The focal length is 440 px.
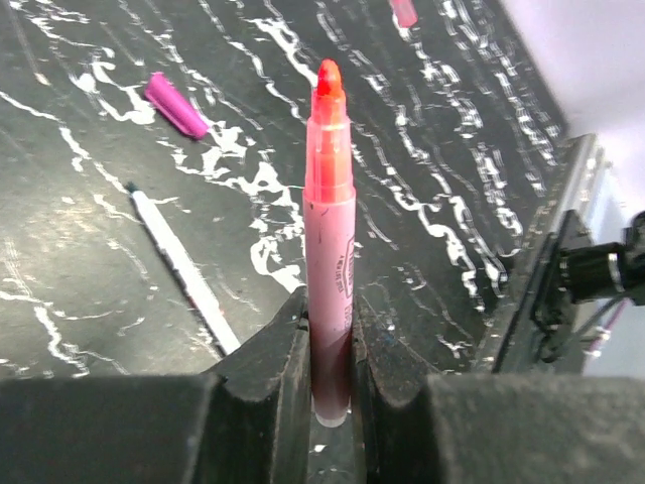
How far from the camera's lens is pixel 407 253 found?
0.358m

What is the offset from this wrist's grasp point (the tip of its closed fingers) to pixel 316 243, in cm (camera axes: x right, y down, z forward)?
(-0.4, -1.9, -5.5)

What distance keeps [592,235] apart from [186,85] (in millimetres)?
555

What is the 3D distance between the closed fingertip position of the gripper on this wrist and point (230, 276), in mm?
124

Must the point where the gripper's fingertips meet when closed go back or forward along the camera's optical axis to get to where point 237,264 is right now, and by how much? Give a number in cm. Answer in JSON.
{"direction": "forward", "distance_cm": 11.5}

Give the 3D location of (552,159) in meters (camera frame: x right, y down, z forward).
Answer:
(0.311, -0.111, 0.574)

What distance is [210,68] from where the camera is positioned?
0.282 meters

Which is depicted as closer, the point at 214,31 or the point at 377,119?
the point at 214,31

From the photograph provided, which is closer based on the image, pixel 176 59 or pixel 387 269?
pixel 176 59

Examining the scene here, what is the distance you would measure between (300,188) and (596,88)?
555 millimetres

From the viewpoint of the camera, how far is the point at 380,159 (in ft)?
1.189

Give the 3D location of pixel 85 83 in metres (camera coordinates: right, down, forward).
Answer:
(-0.125, -0.084, 0.233)

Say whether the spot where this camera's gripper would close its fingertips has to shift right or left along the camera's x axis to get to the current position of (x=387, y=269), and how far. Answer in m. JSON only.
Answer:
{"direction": "right", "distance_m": 0.048}

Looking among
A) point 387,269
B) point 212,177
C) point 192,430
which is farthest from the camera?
point 387,269

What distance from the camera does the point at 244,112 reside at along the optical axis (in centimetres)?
29.0

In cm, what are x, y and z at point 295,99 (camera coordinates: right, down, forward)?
(-1.9, -10.4, 32.0)

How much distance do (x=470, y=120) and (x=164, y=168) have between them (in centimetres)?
34.0

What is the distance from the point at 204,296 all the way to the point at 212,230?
4.2cm

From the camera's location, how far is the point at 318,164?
0.277 ft

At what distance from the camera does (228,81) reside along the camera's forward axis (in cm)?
28.8

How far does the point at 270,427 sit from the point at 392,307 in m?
0.291

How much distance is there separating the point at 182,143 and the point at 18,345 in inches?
5.23

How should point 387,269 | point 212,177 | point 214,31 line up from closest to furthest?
point 212,177 < point 214,31 < point 387,269

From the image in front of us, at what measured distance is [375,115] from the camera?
1.213 feet

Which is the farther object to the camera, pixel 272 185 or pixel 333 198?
pixel 272 185

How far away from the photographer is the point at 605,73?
60.2cm

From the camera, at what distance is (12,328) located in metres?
0.192
